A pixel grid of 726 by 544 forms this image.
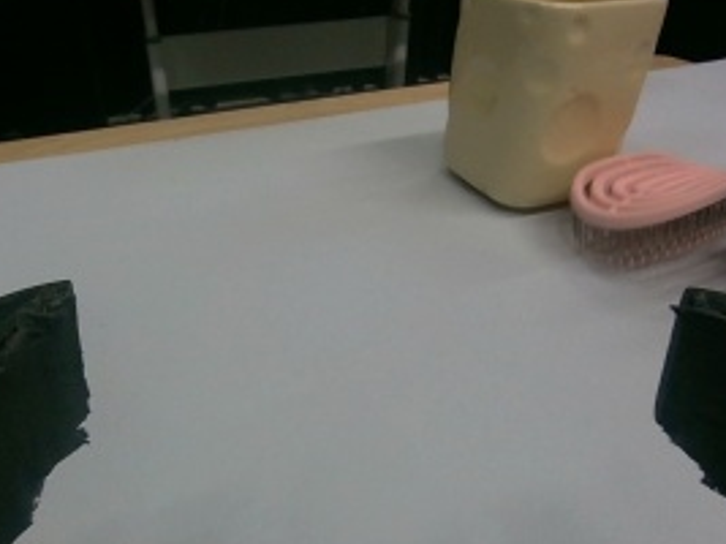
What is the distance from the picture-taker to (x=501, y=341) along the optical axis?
25.3 centimetres

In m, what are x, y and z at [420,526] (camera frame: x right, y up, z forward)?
(0.017, -0.078, 0.179)

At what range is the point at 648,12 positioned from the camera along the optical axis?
303 mm

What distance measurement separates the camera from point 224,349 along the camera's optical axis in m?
0.239

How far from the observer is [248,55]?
1.718m

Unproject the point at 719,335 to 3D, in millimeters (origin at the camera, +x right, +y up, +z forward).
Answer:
(50, -9, 87)

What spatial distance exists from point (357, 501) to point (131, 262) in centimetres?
17.1

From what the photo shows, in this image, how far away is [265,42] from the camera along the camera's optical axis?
1.716m

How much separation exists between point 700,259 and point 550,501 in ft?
0.606

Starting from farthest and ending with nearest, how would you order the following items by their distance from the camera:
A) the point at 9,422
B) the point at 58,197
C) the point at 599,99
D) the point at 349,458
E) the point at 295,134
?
the point at 295,134, the point at 58,197, the point at 599,99, the point at 349,458, the point at 9,422

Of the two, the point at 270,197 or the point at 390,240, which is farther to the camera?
the point at 270,197

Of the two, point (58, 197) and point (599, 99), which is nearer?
point (599, 99)

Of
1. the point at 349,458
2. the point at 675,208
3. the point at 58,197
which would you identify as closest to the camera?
the point at 349,458

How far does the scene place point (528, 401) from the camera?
0.740 ft

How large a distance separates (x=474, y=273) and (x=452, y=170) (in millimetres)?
100

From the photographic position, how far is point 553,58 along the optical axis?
0.962 ft

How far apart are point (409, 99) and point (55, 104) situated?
1.385m

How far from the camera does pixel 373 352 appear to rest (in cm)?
24.3

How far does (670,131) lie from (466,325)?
0.305 m

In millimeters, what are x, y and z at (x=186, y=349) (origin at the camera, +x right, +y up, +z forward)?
(-73, -32, 237)

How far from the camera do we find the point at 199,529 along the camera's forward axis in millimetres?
173

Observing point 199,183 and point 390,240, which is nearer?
point 390,240

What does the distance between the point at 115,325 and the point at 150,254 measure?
56mm
